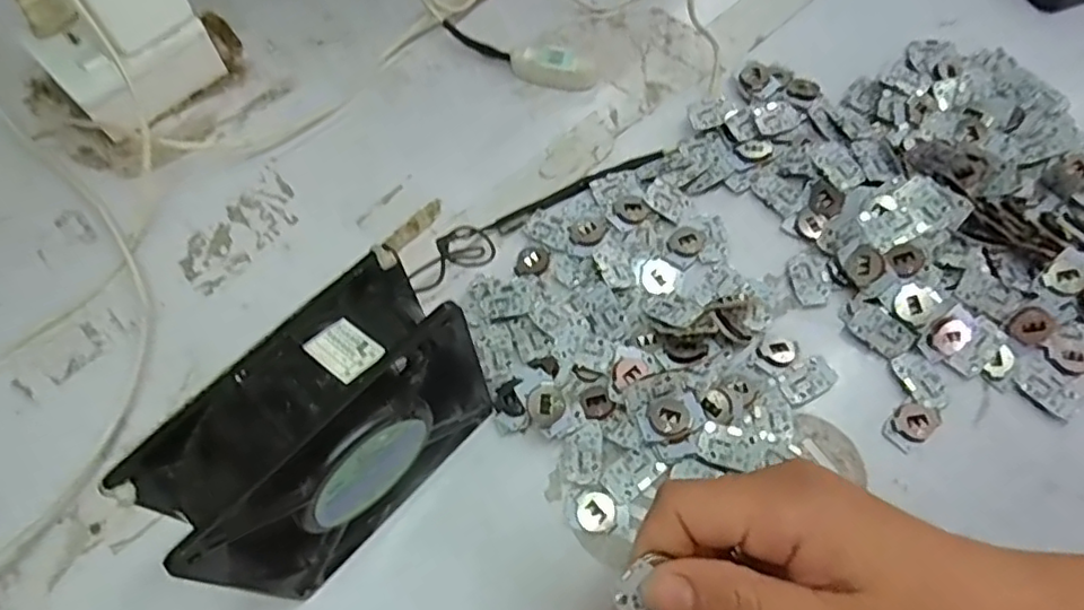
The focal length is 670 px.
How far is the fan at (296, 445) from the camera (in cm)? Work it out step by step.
Endpoints: (164, 568), (462, 313)
Real size ~ 15.7 cm
Apparent size = sqrt((462 - 164)**2 + (568 - 313)**2) = 392 px
Depth = focal length * real size / apparent size = 670 * 15.7 / 392 = 26.8 cm
